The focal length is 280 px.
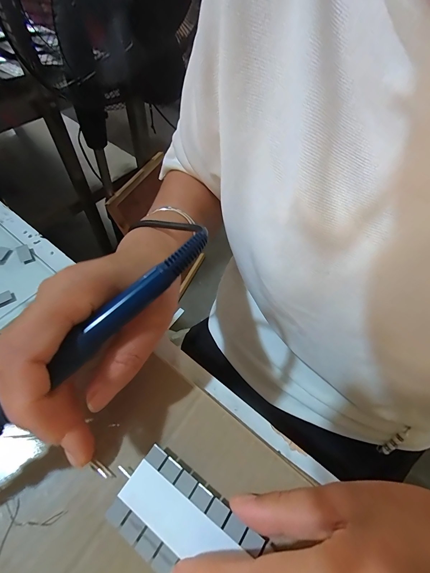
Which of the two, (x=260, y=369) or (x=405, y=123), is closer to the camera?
(x=405, y=123)

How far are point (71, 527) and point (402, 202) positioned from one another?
0.251 m

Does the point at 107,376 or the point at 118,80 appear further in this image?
the point at 118,80

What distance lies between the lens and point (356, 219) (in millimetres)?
171

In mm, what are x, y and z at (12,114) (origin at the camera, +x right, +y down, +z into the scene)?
(-430, -366, 586)

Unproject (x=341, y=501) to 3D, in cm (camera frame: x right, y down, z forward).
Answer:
(5.8, 9.9, 12.7)

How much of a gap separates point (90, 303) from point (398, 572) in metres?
0.153

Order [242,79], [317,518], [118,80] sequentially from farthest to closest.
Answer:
[118,80] → [242,79] → [317,518]

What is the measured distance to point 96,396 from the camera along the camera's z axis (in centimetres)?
14.0

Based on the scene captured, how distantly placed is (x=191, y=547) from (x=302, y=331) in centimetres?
16.2

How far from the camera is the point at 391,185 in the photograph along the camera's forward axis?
156 millimetres

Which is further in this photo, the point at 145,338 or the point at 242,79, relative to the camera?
the point at 242,79

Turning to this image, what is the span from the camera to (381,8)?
0.132 meters

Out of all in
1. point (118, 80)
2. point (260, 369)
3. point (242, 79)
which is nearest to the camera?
point (242, 79)

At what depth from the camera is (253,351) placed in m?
0.332

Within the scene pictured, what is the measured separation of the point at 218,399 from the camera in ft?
0.628

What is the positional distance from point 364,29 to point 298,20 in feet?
0.122

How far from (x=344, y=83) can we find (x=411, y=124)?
42mm

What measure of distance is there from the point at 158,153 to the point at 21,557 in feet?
3.113

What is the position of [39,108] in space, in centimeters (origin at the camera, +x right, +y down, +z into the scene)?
(-38.2, -38.9, 60.1)

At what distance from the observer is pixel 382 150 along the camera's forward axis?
151 mm

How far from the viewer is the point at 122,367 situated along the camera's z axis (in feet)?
0.458

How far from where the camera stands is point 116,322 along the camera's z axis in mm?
137
